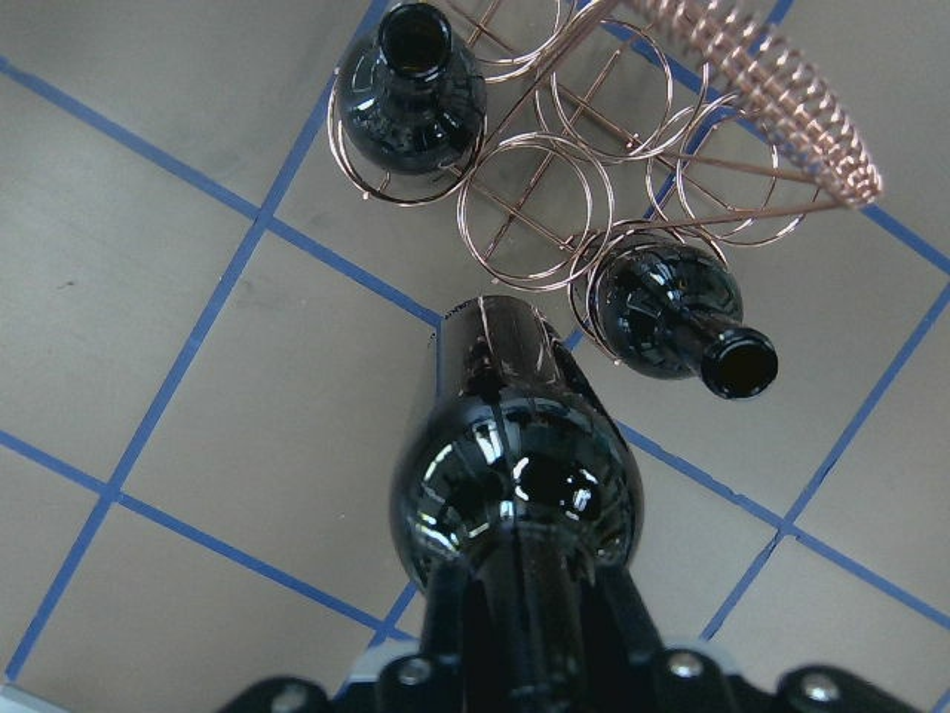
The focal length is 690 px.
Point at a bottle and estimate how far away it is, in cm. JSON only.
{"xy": [410, 82], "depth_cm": 24.0}
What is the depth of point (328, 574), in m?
0.547
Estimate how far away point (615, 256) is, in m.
0.393
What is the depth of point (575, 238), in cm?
50.0
